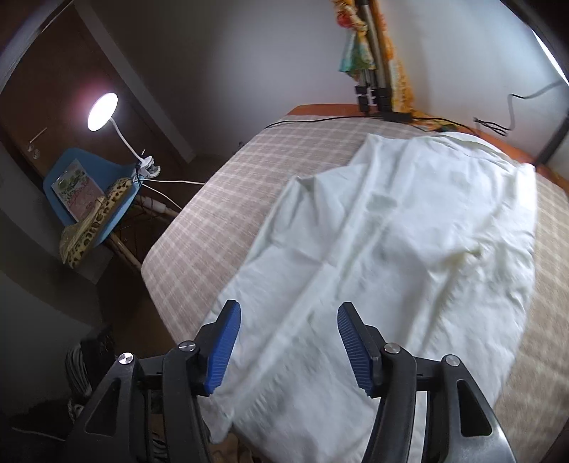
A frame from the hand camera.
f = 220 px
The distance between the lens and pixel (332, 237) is 24.7 centimetres.
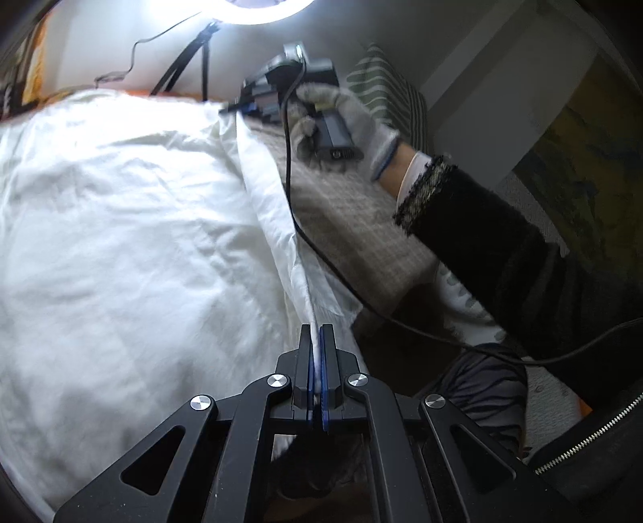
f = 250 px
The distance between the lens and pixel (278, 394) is 7.3 centimetres.
